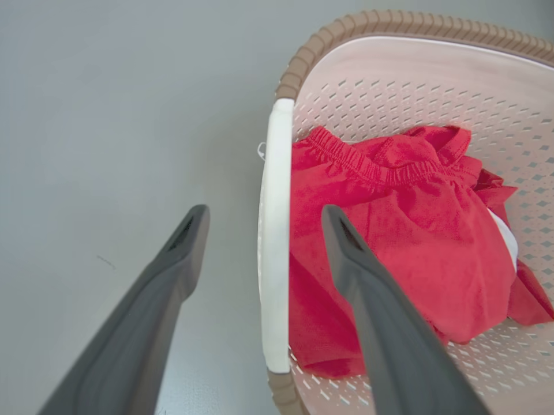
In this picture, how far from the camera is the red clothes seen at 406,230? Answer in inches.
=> About 6.4 in.
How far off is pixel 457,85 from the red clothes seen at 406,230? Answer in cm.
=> Straight line: 10.2 cm.
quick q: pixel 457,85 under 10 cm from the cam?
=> no
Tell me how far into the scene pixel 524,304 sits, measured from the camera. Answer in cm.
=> Depth: 22.3 cm.
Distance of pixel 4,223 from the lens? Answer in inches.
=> I'd say 8.1 in.
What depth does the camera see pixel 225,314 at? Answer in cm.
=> About 23.1 cm.
